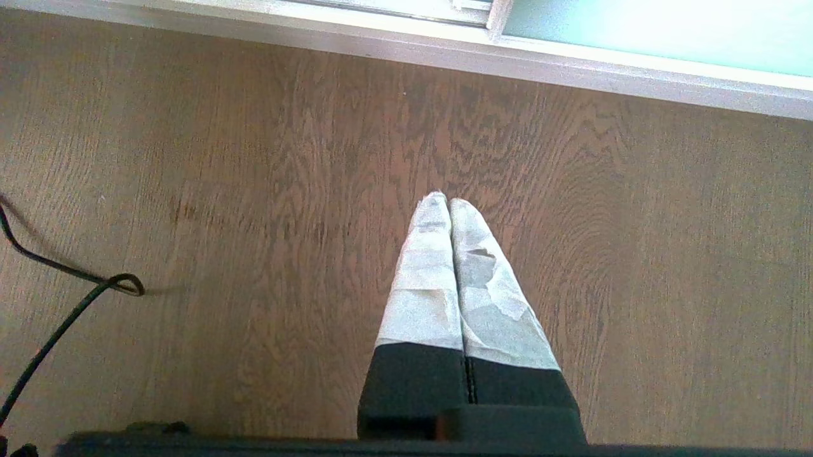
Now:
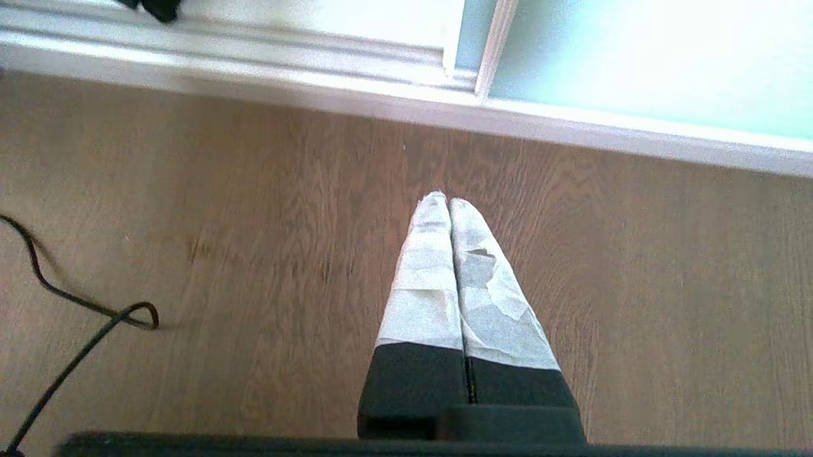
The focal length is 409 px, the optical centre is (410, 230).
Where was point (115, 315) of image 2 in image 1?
[98, 281]
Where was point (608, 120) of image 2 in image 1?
[640, 62]
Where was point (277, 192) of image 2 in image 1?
[263, 146]
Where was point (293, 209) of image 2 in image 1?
[282, 164]
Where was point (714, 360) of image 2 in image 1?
[730, 326]
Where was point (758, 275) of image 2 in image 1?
[789, 237]
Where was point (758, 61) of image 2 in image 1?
out of view
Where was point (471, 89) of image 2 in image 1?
[482, 24]
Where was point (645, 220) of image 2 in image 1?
[670, 177]
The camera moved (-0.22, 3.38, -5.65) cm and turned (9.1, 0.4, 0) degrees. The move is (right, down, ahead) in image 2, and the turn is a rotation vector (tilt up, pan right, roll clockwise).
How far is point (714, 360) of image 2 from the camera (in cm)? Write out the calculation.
In image 1: (730, 326)
Lens distortion: small
Without the rotation = (730, 326) rotated by (-9.1, -0.4, 0) degrees = (742, 397)
Disparity in y = 397 − 360 = 37 px
Pixels from centre = 397 − 230 = 167 px
Depth = (focal length × move down − pixels from centre × move ahead) / disparity = (409 × 3.38 − 167 × (-5.65)) / 37 = (1382.42 − (-943.55)) / 37 = 2325.97 / 37 = 62.9 cm
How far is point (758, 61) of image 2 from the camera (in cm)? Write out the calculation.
In image 1: out of view, so can't triangulate
Depth ≈ 45.9 cm
